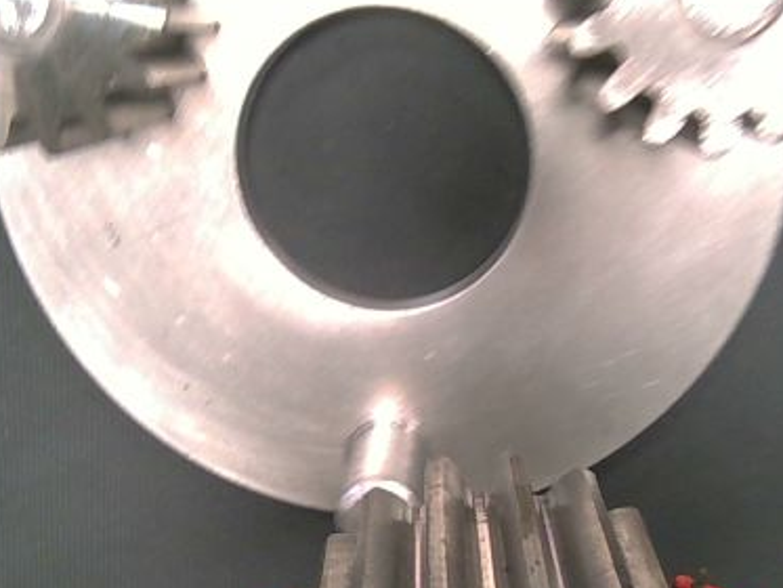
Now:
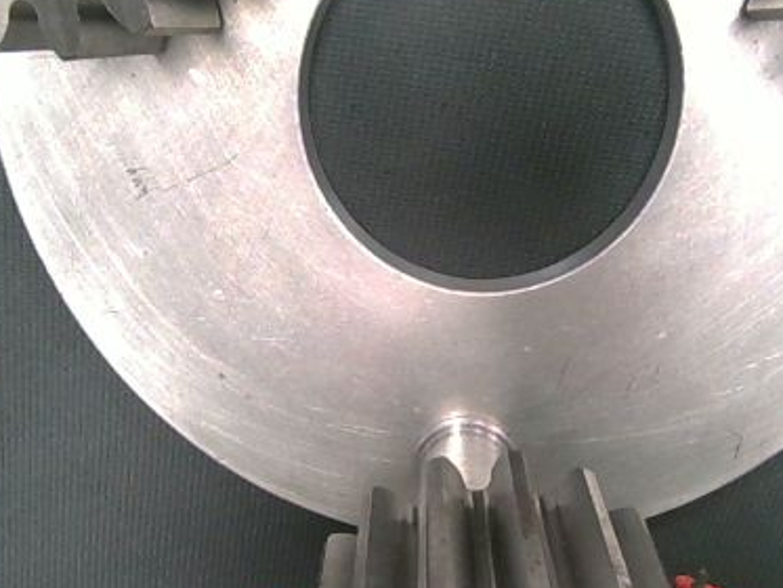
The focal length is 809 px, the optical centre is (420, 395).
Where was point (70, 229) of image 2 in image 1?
[60, 273]
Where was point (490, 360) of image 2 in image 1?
[401, 365]
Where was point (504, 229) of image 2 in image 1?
[407, 261]
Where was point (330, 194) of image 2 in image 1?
[267, 238]
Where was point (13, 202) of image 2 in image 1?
[14, 253]
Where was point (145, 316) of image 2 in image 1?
[124, 340]
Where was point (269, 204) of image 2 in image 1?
[218, 248]
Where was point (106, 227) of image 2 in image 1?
[89, 271]
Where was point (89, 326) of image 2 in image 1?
[78, 350]
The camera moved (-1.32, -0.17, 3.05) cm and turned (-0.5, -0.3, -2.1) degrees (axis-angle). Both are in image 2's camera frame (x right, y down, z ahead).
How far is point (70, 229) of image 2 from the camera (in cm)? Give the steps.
Same point in image 1: (60, 273)
Lens distortion: small
Corrected for the turn = (60, 273) rotated by (0.5, 0.3, 2.1) degrees = (69, 253)
Shift in y = 253 - 229 = 24 px
Pixels from centre = 253 - 395 = -142 px
Depth = (focal length * move down - pixels from centre * move ahead) / shift = (809 * (-0.17) - (-142) * 3.05) / 24 = (-137.53 - (-433.1)) / 24 = 295.57 / 24 = 12.3 cm
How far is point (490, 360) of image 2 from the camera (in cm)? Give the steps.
Same point in image 1: (401, 365)
Lens distortion: small
Corrected for the turn = (401, 365) rotated by (0.5, 0.3, 2.1) degrees = (406, 357)
Shift in x = 406 - 490 = -84 px
Pixels from centre = 406 - 420 = -14 px
Depth = (focal length * move right - pixels from centre * move ahead) / shift = (809 * (-1.32) - (-14) * 3.05) / (-84) = (-1067.88 - (-42.7)) / (-84) = -1025.18 / (-84) = 12.2 cm
